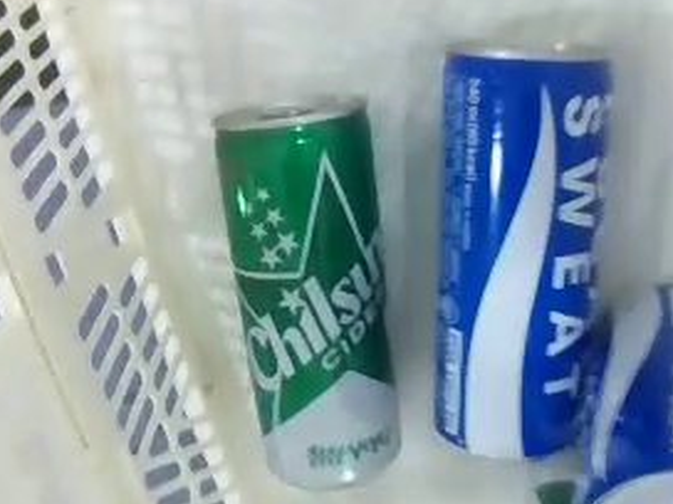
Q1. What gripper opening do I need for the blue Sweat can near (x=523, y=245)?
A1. roughly 4.8 cm

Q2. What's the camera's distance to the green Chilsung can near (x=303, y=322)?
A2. roughly 28.8 cm

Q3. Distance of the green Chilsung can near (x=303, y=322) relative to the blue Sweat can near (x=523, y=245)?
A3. roughly 7.6 cm

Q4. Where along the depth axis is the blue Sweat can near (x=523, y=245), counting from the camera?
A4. roughly 25.9 cm

